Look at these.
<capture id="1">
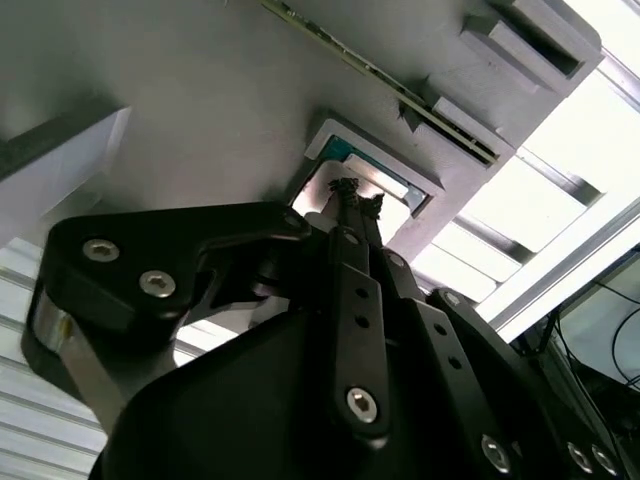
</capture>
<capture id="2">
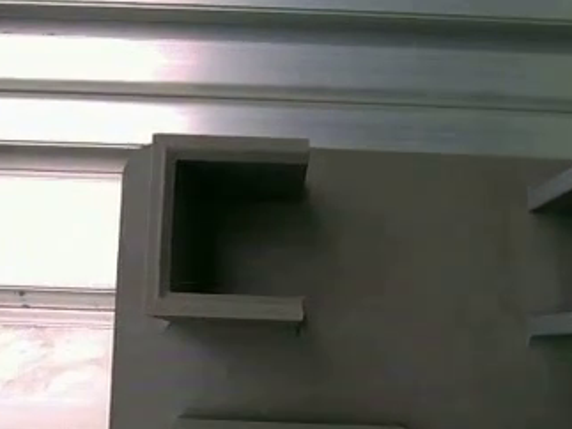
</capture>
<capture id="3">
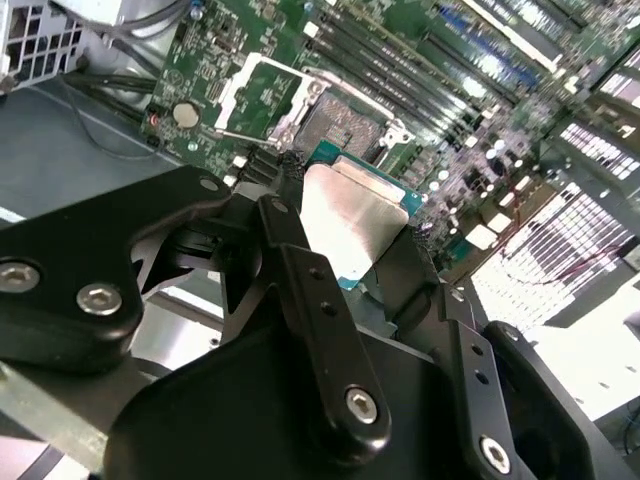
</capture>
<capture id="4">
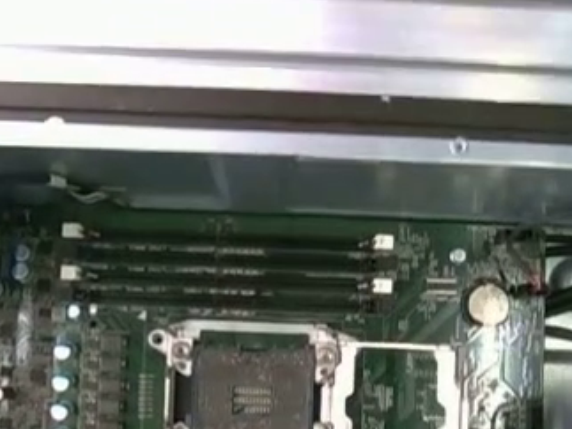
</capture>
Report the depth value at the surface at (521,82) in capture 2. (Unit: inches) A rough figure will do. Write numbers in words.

Eight inches.

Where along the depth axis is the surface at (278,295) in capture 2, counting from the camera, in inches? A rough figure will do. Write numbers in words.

Seven inches.

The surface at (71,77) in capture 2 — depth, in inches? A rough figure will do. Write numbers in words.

Eight inches.

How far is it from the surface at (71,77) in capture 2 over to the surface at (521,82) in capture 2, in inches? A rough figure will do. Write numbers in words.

Five inches.

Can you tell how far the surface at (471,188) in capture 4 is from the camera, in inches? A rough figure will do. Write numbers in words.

Eleven inches.

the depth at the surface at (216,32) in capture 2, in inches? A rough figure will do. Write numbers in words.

Eight inches.

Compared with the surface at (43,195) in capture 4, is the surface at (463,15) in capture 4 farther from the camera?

Yes.

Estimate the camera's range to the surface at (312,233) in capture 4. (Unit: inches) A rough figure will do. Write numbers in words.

Fourteen inches.

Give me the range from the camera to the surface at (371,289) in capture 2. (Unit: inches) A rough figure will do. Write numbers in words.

Seven inches.

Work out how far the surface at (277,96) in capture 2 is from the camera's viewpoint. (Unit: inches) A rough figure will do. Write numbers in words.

Eight inches.

